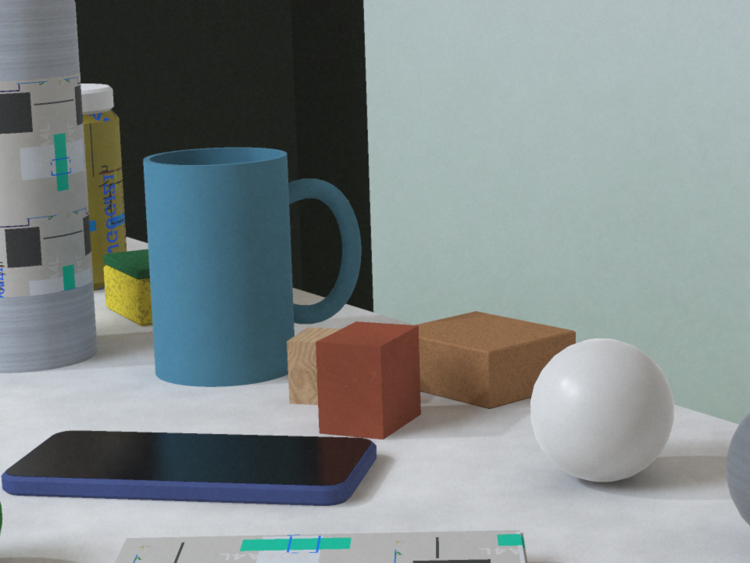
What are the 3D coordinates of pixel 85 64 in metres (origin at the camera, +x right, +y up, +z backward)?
(-0.522, 0.391, -3.204)

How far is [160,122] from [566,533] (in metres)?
2.720

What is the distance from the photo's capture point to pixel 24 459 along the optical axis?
73.5 centimetres

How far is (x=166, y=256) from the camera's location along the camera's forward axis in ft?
2.860

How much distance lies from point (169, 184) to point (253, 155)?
6.9cm

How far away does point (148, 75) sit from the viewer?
10.737 feet

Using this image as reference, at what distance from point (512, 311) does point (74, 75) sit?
0.612 meters

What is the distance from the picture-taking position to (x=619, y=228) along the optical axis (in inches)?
52.02

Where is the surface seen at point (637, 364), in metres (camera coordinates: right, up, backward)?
(0.102, -0.032, -0.688)

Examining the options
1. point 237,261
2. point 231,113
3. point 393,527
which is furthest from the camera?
point 231,113

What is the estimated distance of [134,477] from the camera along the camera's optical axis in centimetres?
70.5

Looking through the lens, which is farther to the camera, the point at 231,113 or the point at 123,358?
the point at 231,113

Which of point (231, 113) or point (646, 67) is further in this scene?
point (231, 113)

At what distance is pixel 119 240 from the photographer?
112.9cm

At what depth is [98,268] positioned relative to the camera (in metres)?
1.117

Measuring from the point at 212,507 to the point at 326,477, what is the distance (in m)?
0.046

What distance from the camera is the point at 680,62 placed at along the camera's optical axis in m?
1.242
